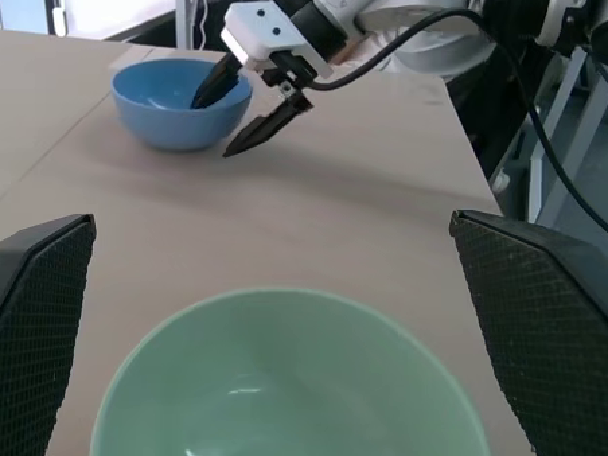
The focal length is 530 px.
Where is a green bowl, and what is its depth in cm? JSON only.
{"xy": [267, 396], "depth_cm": 25.4}
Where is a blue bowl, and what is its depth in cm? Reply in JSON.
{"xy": [143, 115], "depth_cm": 45.3}
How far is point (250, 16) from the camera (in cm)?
38.2
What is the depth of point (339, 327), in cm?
24.3
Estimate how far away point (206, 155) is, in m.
0.47
